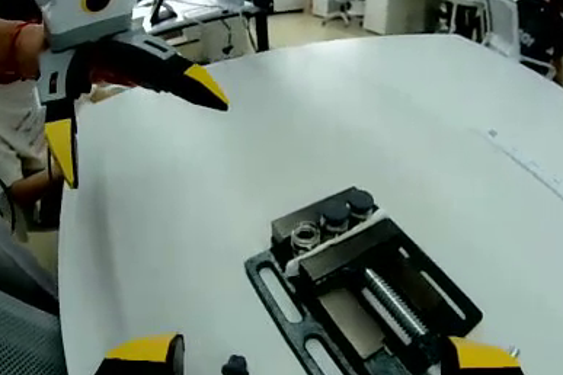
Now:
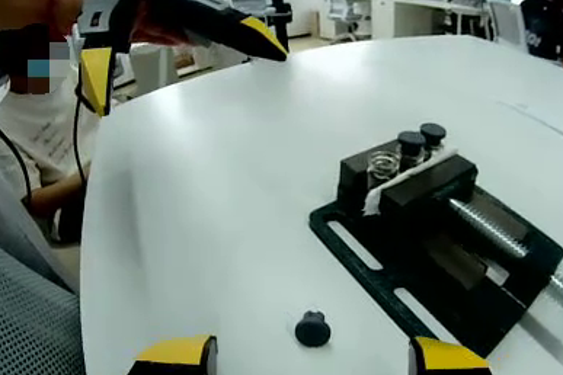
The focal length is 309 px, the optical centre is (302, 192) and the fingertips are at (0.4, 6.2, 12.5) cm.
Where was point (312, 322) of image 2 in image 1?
[233, 367]
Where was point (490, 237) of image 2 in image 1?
[395, 311]
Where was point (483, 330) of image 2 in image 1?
out of view
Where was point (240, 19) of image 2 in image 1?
[183, 70]
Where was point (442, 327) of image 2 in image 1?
out of view
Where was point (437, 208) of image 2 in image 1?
[351, 277]
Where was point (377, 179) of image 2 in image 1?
[299, 247]
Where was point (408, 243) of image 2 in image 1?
[320, 308]
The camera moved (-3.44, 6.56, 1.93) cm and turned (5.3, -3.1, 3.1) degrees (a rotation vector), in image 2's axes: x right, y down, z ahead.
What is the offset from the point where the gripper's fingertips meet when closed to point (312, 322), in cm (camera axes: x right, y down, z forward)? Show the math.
Same point in image 1: (233, 367)
Lens distortion: too large to triangulate
Depth by eye ≈ 14.6 cm
Right of the camera ≈ 0.5 cm
Down from the camera ≈ 6.6 cm
From the fingertips = (right, down, depth) - fingertips = (0.5, 6.6, 14.6) - (0.4, 6.2, 12.5) = (0.1, 0.4, 2.1) cm
Would closing now pinch that exact spot? no
